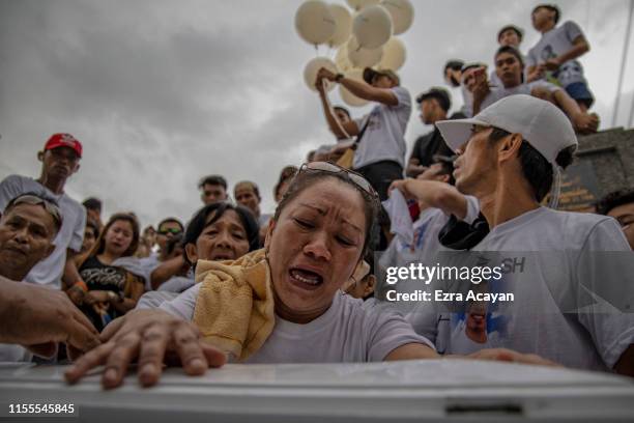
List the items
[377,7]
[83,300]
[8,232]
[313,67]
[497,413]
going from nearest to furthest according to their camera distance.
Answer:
1. [497,413]
2. [8,232]
3. [83,300]
4. [377,7]
5. [313,67]

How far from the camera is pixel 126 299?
3383 mm

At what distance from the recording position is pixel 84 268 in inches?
148

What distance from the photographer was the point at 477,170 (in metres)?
1.82

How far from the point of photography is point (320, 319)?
127 centimetres

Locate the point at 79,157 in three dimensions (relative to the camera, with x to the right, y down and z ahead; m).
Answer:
(-2.23, -0.51, 3.62)

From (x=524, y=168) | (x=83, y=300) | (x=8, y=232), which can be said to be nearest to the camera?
(x=524, y=168)

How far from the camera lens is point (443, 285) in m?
1.68

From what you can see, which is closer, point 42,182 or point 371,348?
point 371,348

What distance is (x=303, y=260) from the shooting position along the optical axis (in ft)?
4.07

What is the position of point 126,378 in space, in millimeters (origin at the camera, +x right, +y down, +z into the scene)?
(-305, 268, 619)

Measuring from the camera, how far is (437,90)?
12.9 feet

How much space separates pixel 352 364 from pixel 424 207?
2.23 meters

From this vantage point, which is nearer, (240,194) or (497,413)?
(497,413)

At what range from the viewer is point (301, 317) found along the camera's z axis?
129 centimetres

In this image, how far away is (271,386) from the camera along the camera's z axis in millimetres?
524

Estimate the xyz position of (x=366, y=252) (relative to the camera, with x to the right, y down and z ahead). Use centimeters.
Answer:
(20, 16, 155)

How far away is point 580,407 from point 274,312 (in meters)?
0.92

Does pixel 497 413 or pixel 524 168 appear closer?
pixel 497 413

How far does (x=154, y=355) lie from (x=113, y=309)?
3.04 m

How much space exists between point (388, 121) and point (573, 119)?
5.22ft

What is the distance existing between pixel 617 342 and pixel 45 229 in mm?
3103

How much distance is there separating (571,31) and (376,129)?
292cm
